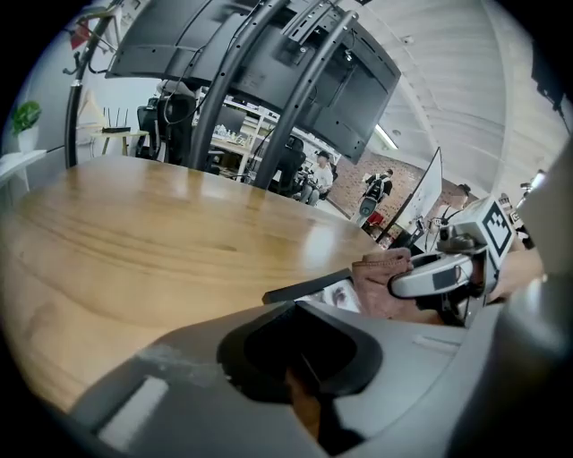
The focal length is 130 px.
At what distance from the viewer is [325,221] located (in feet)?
1.332

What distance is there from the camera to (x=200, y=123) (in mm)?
253

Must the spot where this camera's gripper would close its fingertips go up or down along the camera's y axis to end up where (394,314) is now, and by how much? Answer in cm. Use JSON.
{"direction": "down", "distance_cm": 3.8}

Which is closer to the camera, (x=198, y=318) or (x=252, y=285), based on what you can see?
(x=198, y=318)

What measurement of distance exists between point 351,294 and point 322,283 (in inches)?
1.92

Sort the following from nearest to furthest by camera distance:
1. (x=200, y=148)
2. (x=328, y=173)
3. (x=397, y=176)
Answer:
(x=200, y=148) → (x=328, y=173) → (x=397, y=176)

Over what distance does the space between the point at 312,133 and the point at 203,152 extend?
390 millimetres

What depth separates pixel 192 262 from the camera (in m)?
0.116

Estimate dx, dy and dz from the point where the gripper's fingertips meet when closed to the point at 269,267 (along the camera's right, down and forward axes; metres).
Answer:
(-0.030, -0.010, 0.049)

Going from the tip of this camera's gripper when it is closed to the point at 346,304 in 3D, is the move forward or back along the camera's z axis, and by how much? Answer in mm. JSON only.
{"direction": "forward", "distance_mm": 36}

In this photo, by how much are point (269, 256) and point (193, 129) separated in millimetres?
1202

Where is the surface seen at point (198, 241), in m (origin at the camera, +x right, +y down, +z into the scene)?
(-0.105, 0.011, 0.140)

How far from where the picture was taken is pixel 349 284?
18.1 cm

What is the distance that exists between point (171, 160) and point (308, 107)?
1.095 m

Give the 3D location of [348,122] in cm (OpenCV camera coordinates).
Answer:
(25.2, -45.9, 44.9)

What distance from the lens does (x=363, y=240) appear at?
0.435m

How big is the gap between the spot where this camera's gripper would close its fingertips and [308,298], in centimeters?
3.0

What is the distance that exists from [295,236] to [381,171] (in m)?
4.111

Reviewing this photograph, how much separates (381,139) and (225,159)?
12.961ft

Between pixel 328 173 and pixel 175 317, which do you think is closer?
pixel 175 317

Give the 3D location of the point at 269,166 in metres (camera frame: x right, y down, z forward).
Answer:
(-0.056, -0.196, 0.380)

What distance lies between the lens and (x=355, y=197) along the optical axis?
3746 mm

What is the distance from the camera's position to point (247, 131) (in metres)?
2.041

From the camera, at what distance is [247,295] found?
4.61 inches

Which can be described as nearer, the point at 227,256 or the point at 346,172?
the point at 227,256

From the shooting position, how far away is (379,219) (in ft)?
8.458

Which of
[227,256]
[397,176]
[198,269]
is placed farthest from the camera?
[397,176]
